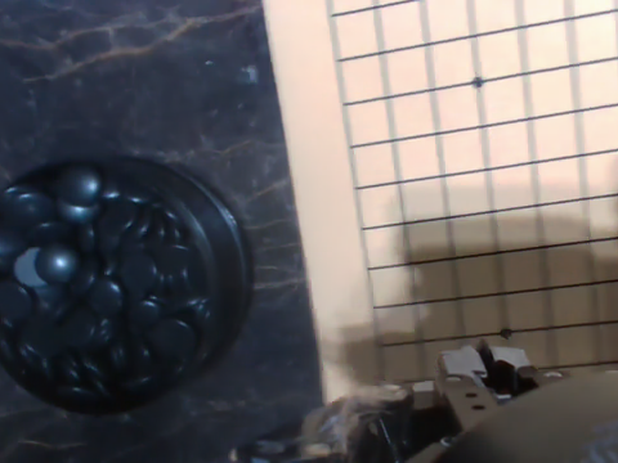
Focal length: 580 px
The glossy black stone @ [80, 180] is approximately 0.021 metres in width.
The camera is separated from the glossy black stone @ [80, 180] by 0.283 metres.
